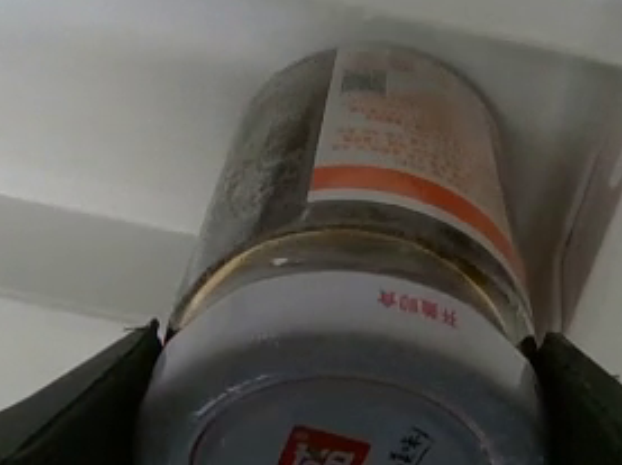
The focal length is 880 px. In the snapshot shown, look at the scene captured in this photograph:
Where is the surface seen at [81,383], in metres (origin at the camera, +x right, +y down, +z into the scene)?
(-0.031, 0.020, 0.121)

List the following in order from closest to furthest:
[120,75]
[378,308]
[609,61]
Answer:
[378,308], [609,61], [120,75]

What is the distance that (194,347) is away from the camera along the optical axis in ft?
0.39

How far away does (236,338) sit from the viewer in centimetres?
11.6

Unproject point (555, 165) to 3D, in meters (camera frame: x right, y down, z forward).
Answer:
(0.057, -0.016, 0.202)

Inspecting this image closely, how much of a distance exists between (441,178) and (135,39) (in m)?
0.09

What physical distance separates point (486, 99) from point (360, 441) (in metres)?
0.10

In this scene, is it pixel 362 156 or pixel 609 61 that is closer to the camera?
pixel 362 156

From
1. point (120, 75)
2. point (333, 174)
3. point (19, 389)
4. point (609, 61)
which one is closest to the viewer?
point (333, 174)

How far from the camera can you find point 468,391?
115mm

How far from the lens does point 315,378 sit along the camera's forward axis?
115 millimetres

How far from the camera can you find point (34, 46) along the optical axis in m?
0.21

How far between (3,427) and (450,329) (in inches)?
2.19

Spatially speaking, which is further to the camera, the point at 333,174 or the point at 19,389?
the point at 19,389

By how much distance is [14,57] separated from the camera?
21.1cm

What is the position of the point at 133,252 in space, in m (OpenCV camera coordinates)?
(-0.044, 0.005, 0.225)

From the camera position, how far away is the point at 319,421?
11.9 centimetres

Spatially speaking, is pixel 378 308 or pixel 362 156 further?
pixel 362 156

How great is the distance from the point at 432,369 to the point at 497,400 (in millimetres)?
11

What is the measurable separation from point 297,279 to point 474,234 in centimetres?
3.4

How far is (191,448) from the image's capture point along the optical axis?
0.12m

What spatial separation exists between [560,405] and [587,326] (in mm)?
121

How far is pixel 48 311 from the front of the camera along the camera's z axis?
0.26 metres
